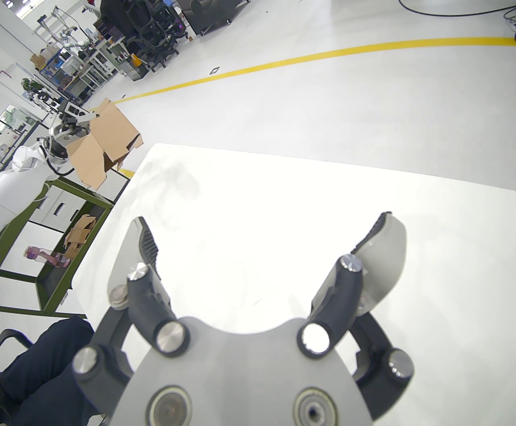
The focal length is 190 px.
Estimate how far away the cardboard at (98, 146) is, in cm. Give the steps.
Actual size ~ 15.7 cm
Edge pixels: (76, 170), (126, 118)
Apparent size = sqrt((126 - 76)**2 + (170 - 118)**2) = 72 px
Depth = focal length * actual size / apparent size = 190 * 15.7 / 72 = 41.4 cm
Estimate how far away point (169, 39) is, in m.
3.00
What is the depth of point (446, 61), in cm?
102.3
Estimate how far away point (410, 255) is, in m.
0.26
